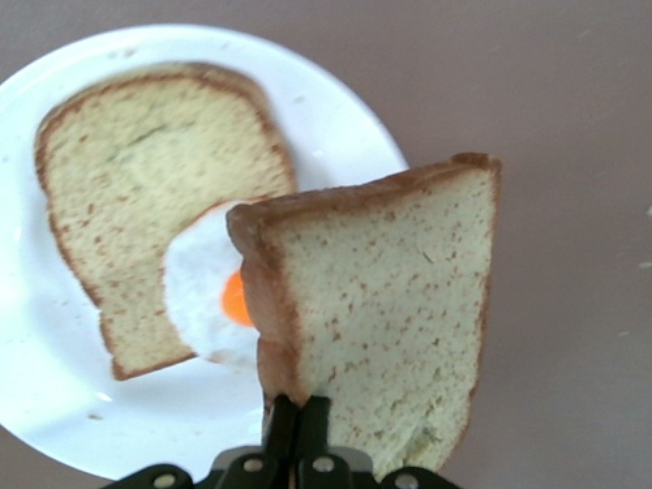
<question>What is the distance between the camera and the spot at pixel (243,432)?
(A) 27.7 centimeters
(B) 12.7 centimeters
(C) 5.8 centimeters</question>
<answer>A</answer>
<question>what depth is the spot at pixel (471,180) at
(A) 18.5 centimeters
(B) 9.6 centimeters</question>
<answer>A</answer>
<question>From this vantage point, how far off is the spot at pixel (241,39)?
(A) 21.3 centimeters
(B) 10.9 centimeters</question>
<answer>A</answer>
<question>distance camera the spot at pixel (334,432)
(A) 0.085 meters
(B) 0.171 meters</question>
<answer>B</answer>
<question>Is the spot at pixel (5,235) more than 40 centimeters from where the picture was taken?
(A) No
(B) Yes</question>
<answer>A</answer>
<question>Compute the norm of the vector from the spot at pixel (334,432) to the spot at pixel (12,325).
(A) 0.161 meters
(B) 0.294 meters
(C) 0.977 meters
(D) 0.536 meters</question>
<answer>A</answer>
